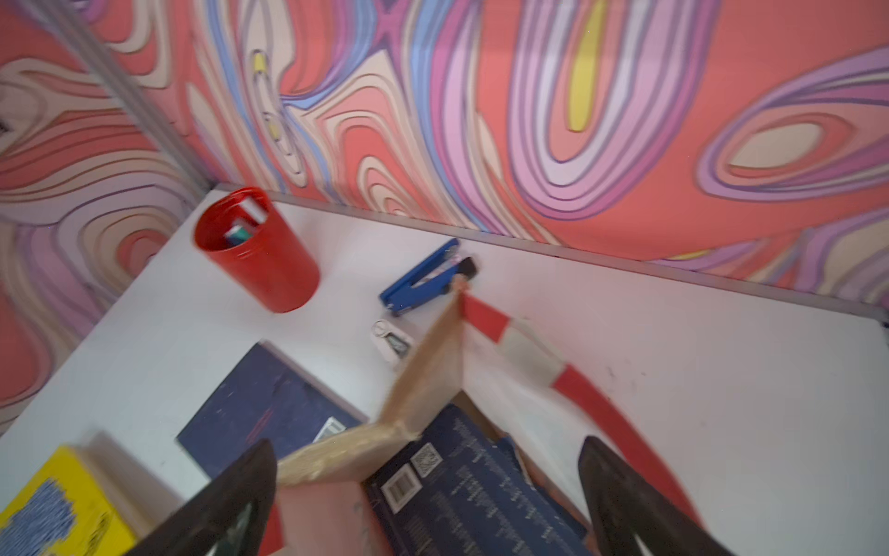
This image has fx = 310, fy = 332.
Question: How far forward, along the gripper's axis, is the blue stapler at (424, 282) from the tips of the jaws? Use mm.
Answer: Approximately 366mm

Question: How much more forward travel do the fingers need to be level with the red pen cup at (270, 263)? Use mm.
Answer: Approximately 329mm

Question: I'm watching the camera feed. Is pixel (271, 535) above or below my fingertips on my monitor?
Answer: Below

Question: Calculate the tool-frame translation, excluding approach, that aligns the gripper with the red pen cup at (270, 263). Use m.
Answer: Left: 0.224m and down: 0.088m

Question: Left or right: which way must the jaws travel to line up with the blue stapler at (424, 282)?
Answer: Left

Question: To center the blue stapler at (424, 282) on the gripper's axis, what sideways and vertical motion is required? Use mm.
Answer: Left: 12mm and down: 135mm

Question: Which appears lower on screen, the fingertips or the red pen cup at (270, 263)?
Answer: The fingertips

